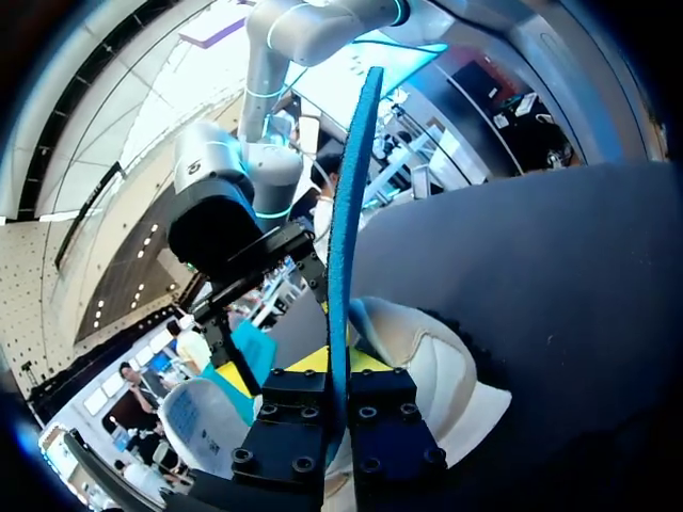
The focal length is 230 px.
- distance camera the spot at pixel (152, 185)
A) 378.5 centimeters B) 225.6 centimeters
- A) 378.5 centimeters
- Estimate the distance from the camera to the spot at pixel (429, 362).
A) 23.3 centimeters B) 14.7 centimeters C) 36.8 centimeters D) 9.3 centimeters
- D) 9.3 centimeters
- Can you tell how far the spot at pixel (163, 323) is from the camera?
A) 381.7 centimeters B) 558.8 centimeters
- B) 558.8 centimeters
